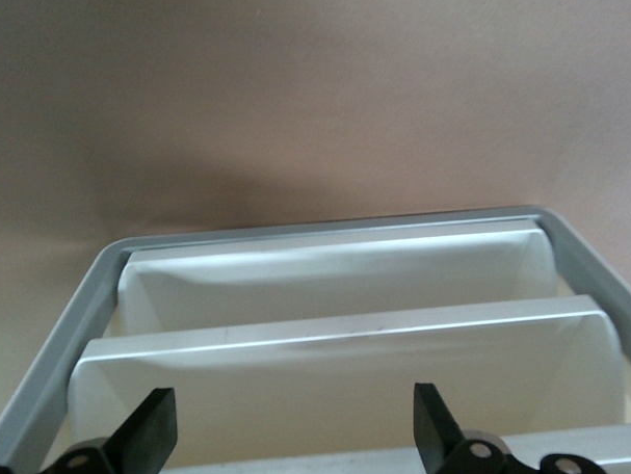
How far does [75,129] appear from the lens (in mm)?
214

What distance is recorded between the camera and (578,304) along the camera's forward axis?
0.195 m

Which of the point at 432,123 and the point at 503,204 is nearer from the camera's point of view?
the point at 432,123

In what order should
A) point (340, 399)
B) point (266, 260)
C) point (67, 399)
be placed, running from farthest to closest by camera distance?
point (266, 260)
point (340, 399)
point (67, 399)

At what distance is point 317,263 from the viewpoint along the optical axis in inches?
9.98

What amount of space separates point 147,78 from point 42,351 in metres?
0.141

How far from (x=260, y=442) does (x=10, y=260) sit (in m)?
0.200

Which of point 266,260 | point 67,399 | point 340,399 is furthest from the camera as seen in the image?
point 266,260

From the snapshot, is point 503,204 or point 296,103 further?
point 503,204

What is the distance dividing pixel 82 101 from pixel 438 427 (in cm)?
21.8

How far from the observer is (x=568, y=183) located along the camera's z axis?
0.254 m

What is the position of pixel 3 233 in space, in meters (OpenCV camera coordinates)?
(-0.194, -0.002, 0.252)

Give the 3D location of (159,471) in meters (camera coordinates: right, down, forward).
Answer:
(-0.053, 0.080, 0.136)

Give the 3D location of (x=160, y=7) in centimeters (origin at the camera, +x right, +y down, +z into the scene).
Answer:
(-7.0, -10.3, 18.3)

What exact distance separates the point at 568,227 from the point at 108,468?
0.825 ft

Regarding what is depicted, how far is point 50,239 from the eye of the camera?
0.842 ft

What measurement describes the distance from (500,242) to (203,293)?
0.626 feet

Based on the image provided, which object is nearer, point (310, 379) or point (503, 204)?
point (310, 379)

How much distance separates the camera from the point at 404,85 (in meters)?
0.211

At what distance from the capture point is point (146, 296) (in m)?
0.254

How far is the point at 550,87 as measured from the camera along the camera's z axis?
215mm

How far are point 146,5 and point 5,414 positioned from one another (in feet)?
0.606

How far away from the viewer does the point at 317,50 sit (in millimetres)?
198
